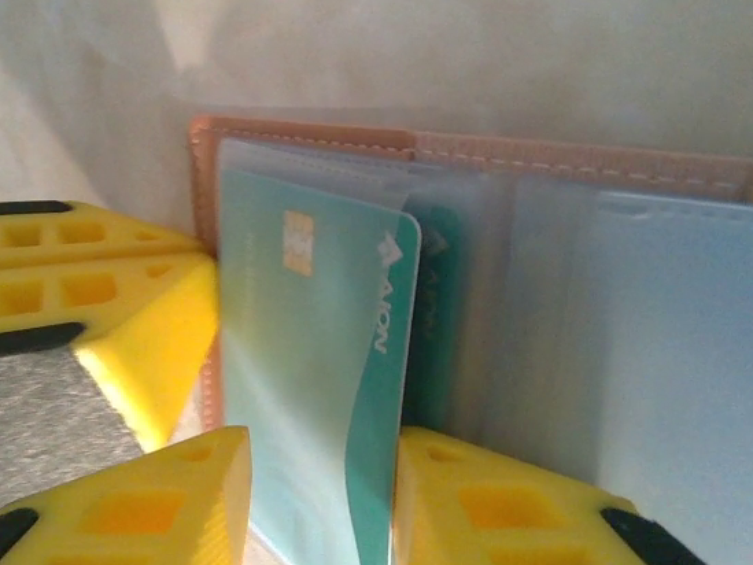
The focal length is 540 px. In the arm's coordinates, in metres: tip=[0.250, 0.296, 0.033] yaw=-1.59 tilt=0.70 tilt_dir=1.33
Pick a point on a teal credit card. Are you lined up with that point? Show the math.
Teal credit card: at (320, 265)
Going straight down, the gripper lands at: (334, 441)
Offset right in the image ≈ -0.006 m
Offset up in the image ≈ 0.032 m
Image right, in the arm's axes = (cos(yaw), sin(yaw)) = (cos(-1.59), sin(-1.59)) = (-0.019, -1.000)
Image up, in the arm's axes = (-sin(yaw), cos(yaw)) = (1.000, -0.019)
Move = offset right × image right + offset up × image up = -0.006 × (-0.019, -1.000) + 0.032 × (1.000, -0.019) = (0.032, 0.005) m
New position = tip + move = (0.250, 0.296) + (0.032, 0.005) = (0.282, 0.301) m
Distance to move = √(0.032² + 0.005²) = 0.032 m
Lined up (within 0.02 m)? 0.032 ≥ 0.02, so no
